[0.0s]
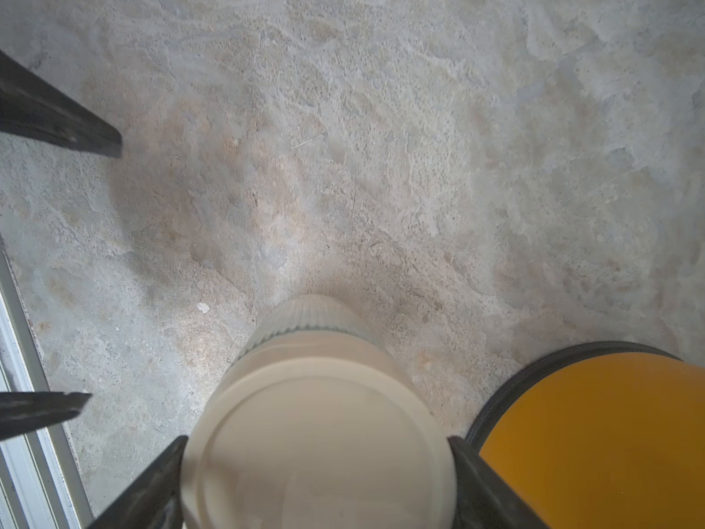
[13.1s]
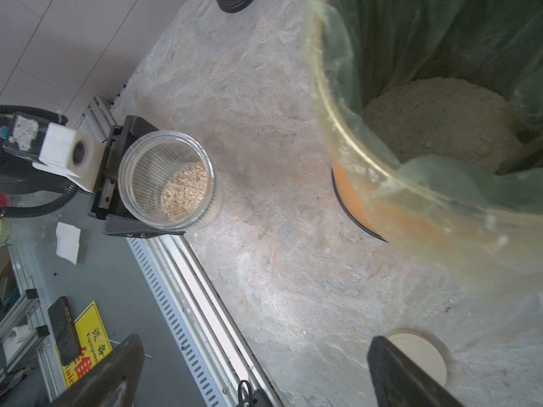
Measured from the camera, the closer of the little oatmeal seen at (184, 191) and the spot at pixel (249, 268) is the little oatmeal seen at (184, 191).
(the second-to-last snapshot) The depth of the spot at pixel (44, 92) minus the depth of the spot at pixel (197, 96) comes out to -103mm.
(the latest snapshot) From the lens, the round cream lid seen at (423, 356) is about 320mm away.
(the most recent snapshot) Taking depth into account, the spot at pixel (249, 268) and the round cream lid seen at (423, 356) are 287mm apart.
